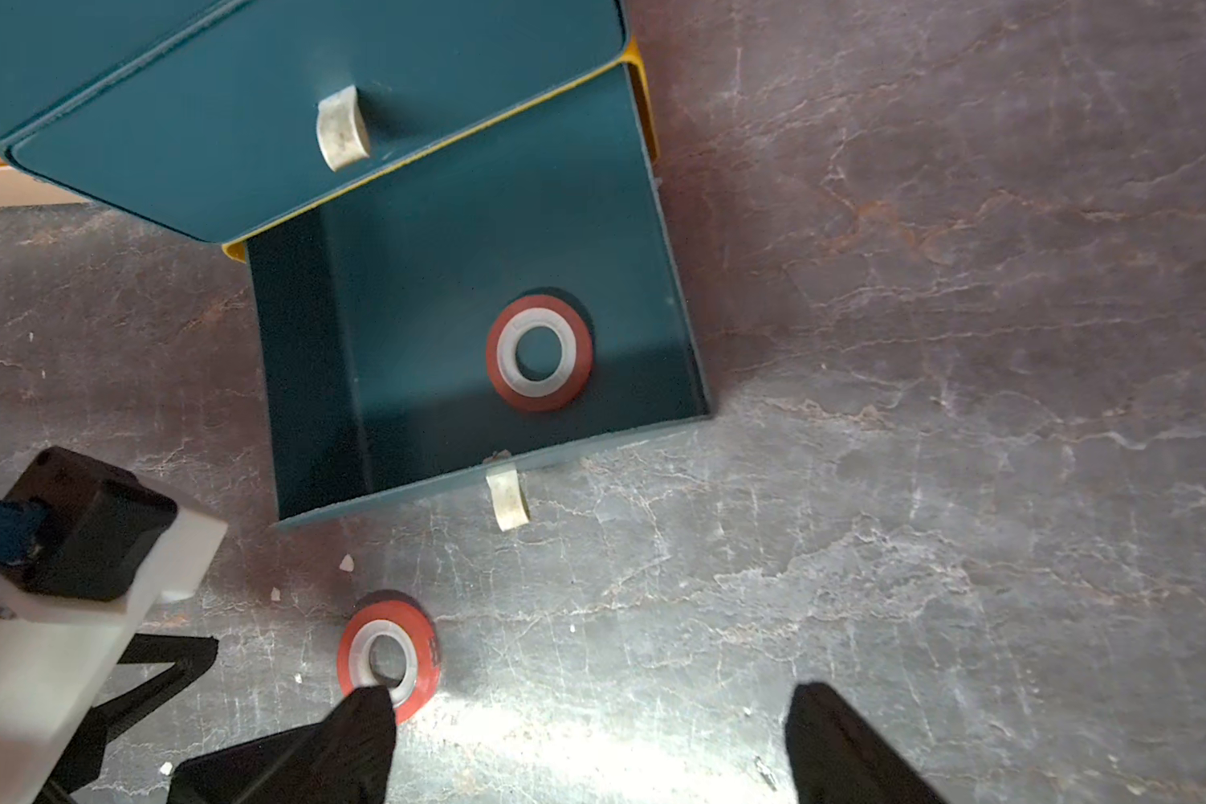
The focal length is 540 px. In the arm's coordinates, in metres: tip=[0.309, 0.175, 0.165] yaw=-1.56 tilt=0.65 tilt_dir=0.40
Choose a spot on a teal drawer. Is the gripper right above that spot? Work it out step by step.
Teal drawer: at (455, 27)
Where the gripper would land: (681, 579)
Error right in the image ≈ -0.051 m
Error up in the image ≈ 0.165 m
Image right, in the arm's axes = (cos(yaw), sin(yaw)) = (cos(-1.56), sin(-1.56)) = (0.011, -1.000)
Image up, in the arm's axes = (-sin(yaw), cos(yaw)) = (1.000, 0.011)
Move = error right · image right + error up · image up = -0.051 · (0.011, -1.000) + 0.165 · (1.000, 0.011) = (0.164, 0.053) m
Goal = tip + move = (0.309, 0.175) + (0.164, 0.053) = (0.473, 0.228) m
Distance to move = √(0.164² + 0.053²) = 0.172 m
Lined up (within 0.02 m)? 0.172 ≥ 0.02, so no
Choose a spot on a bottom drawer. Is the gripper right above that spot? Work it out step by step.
Bottom drawer: at (524, 211)
Where the gripper would land: (681, 579)
Error right in the image ≈ -0.074 m
Error up in the image ≈ 0.166 m
Image right, in the arm's axes = (cos(yaw), sin(yaw)) = (cos(-1.56), sin(-1.56)) = (0.011, -1.000)
Image up, in the arm's axes = (-sin(yaw), cos(yaw)) = (1.000, 0.011)
Move = error right · image right + error up · image up = -0.074 · (0.011, -1.000) + 0.166 · (1.000, 0.011) = (0.165, 0.076) m
Goal = tip + move = (0.309, 0.175) + (0.165, 0.076) = (0.474, 0.251) m
Distance to move = √(0.165² + 0.076²) = 0.182 m
Lined up (within 0.02 m)? 0.182 ≥ 0.02, so no
